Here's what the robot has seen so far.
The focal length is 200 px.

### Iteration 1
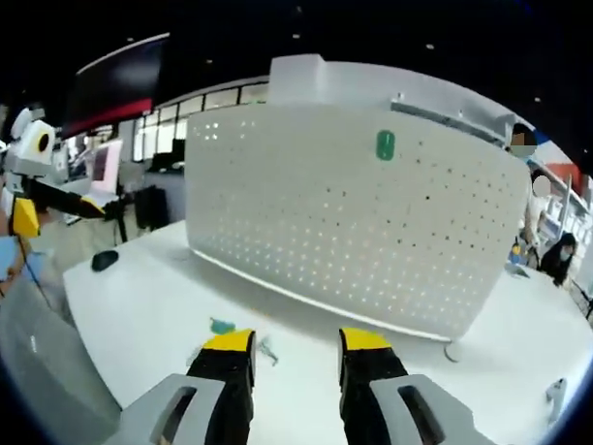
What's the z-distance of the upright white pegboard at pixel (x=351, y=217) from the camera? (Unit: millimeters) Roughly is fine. 318 millimeters
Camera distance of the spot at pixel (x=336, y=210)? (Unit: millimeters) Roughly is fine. 326 millimeters
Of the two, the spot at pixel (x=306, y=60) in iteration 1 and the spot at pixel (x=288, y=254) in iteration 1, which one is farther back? the spot at pixel (x=306, y=60) in iteration 1
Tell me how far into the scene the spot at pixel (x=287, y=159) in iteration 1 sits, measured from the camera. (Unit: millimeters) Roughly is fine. 338 millimeters

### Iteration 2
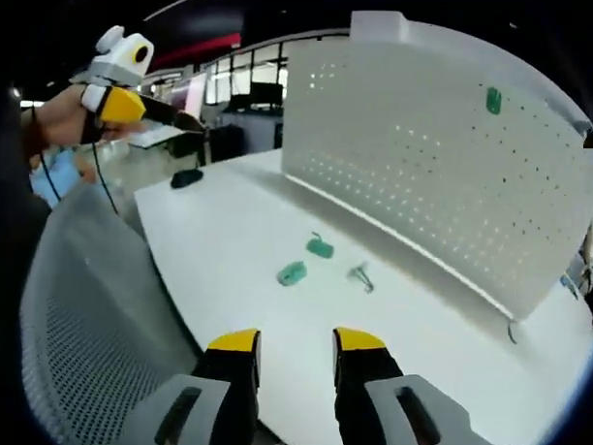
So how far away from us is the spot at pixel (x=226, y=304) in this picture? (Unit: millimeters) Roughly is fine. 232 millimeters
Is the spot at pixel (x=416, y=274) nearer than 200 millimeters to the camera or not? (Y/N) N
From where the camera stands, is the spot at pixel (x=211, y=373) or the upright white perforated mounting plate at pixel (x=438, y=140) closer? the spot at pixel (x=211, y=373)

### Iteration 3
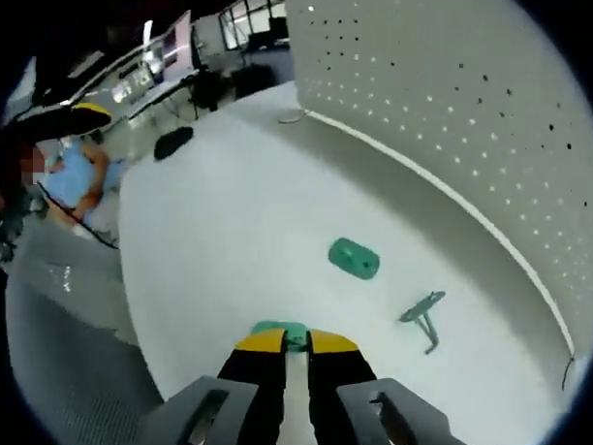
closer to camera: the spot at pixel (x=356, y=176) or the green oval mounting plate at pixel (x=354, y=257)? the green oval mounting plate at pixel (x=354, y=257)
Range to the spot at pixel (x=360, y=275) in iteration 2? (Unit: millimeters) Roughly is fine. 293 millimeters
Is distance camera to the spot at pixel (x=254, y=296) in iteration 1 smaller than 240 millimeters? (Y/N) N

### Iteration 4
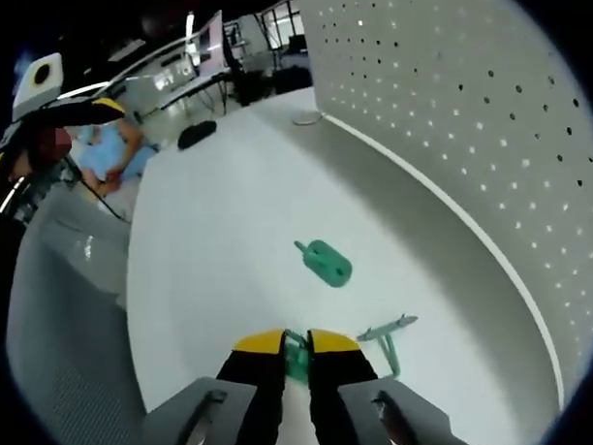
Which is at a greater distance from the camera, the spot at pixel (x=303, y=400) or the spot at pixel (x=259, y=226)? the spot at pixel (x=259, y=226)
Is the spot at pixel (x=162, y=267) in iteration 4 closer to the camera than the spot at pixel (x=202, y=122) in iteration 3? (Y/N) Y
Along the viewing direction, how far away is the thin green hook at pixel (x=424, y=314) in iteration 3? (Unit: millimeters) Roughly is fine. 125 millimeters
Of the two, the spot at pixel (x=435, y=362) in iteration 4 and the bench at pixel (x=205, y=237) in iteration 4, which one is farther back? the bench at pixel (x=205, y=237) in iteration 4
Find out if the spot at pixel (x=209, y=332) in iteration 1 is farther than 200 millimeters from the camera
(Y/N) Y
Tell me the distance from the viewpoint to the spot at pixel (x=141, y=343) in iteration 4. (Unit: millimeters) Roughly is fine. 139 millimeters
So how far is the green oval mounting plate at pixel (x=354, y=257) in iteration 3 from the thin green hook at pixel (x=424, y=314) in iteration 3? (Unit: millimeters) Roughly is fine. 77 millimeters
